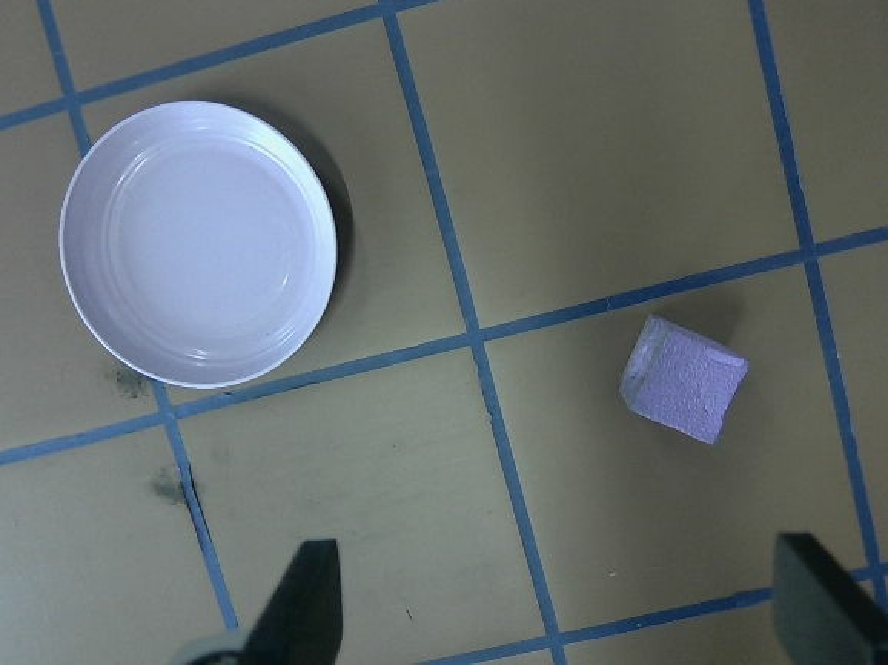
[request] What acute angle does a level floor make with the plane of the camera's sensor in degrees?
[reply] 12
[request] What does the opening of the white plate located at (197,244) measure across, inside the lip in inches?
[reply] 7.4
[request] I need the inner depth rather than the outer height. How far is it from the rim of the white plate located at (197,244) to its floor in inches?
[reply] 0.9
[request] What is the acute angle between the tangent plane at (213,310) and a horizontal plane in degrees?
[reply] 1
